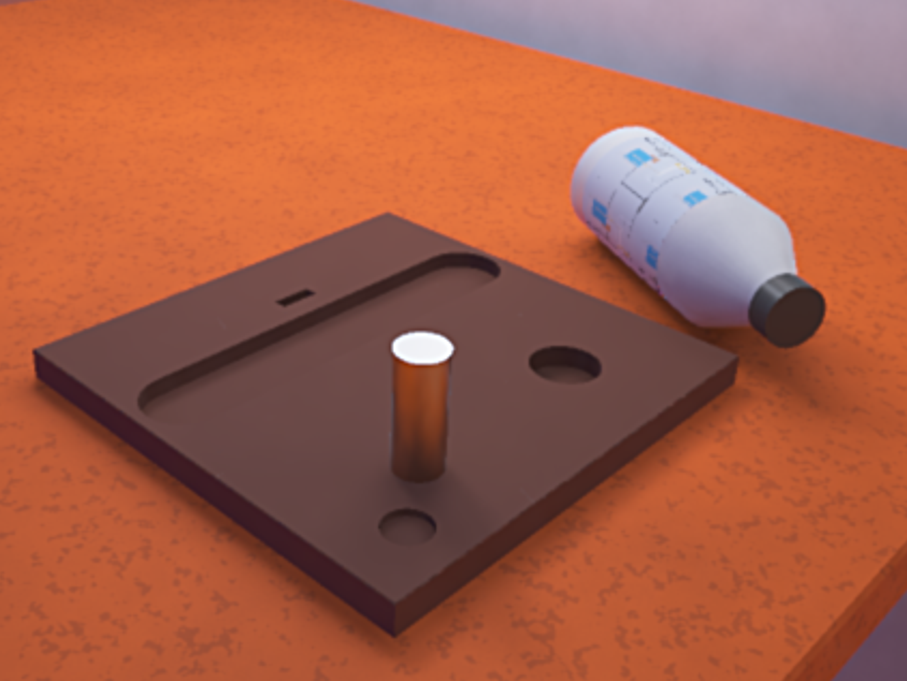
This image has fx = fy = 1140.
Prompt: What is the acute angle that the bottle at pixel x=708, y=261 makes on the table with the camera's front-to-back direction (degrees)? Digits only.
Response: 21

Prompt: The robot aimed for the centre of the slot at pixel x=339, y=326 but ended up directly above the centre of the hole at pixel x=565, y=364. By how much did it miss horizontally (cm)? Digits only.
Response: 10

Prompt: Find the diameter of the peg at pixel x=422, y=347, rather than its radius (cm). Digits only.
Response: 2

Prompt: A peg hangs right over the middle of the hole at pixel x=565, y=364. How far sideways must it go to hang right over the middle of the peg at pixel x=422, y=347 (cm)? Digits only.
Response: 10

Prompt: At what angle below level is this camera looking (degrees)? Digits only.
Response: 30

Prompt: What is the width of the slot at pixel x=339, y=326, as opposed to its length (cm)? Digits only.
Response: 4

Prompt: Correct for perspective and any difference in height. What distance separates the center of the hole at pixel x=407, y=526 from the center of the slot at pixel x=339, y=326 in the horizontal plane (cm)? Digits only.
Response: 14

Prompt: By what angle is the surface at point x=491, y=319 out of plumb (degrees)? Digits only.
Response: 90

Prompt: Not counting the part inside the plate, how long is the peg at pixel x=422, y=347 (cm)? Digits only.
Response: 5

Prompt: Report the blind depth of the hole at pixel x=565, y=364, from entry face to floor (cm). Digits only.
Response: 1

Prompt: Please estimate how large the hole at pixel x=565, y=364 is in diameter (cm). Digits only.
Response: 3

